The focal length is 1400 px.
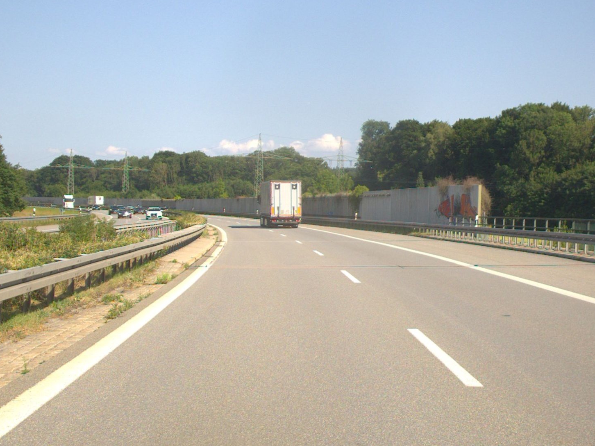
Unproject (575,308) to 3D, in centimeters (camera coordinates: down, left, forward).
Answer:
(133, -435, 2198)

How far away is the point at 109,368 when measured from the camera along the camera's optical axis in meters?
13.6

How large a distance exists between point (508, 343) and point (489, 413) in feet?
18.6

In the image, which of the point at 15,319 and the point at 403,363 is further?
the point at 15,319

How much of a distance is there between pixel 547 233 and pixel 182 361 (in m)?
38.7

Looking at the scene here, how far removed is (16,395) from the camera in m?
11.6

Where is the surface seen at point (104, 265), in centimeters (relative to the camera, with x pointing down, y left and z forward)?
(68, 314, 2283)

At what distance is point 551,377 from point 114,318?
8.34m

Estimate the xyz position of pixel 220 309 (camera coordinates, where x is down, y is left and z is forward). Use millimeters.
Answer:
(1318, 1188, 21556)

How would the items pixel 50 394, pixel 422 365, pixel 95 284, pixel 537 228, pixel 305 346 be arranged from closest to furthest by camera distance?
pixel 50 394
pixel 422 365
pixel 305 346
pixel 95 284
pixel 537 228

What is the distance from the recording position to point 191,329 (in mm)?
17932

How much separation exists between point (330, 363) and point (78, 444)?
5059mm

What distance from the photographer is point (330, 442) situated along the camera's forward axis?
9148 millimetres

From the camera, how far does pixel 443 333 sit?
17521mm

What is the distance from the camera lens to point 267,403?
11.1 metres

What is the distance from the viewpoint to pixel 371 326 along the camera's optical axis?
18.5 meters

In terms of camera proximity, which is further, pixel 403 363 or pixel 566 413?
pixel 403 363

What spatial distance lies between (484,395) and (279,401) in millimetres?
1745

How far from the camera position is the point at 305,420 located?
1020 cm

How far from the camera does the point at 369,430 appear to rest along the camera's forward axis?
9.79 metres

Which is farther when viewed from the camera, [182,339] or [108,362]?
[182,339]

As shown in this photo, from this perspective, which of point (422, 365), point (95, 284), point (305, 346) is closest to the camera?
point (422, 365)

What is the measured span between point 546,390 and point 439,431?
263cm
